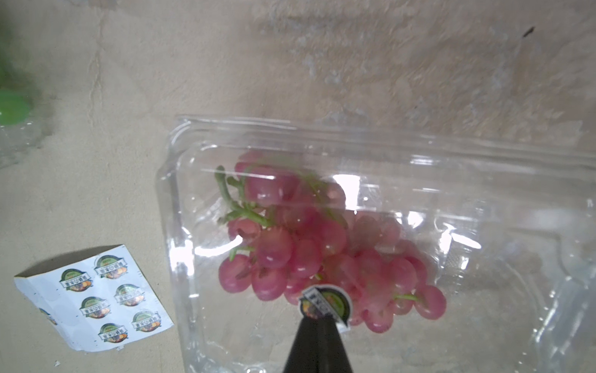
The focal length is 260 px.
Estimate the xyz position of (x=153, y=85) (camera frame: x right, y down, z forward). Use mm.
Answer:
(-84, -55, 158)

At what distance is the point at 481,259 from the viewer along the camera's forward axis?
6.22 inches

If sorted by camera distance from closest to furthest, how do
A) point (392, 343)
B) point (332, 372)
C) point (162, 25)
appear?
1. point (332, 372)
2. point (162, 25)
3. point (392, 343)

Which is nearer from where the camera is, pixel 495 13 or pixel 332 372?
pixel 332 372

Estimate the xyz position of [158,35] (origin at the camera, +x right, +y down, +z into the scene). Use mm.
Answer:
(-76, -77, 148)

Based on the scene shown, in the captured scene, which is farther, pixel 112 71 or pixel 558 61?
pixel 112 71

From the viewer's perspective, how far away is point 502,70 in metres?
0.12

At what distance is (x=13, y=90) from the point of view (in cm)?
17.3

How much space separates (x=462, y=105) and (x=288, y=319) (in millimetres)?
183

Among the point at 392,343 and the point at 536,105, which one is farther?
the point at 392,343

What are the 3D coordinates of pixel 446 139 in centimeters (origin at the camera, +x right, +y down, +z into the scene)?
(8.4, -2.5, 13.9)

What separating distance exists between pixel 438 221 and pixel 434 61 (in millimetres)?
87

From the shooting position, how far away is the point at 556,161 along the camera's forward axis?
0.13 meters

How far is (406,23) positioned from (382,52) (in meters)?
0.02

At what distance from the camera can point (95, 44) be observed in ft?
0.51

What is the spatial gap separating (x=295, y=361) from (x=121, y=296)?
0.684ft

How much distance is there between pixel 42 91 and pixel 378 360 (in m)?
0.29

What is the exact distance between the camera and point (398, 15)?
0.12 m

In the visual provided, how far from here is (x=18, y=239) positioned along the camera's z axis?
21.8 centimetres

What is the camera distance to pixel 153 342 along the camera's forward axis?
23.8 centimetres

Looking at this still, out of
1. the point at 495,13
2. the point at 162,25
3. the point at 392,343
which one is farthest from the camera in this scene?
the point at 392,343

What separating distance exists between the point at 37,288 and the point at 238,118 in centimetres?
21.9

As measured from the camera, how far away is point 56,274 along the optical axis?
214 millimetres
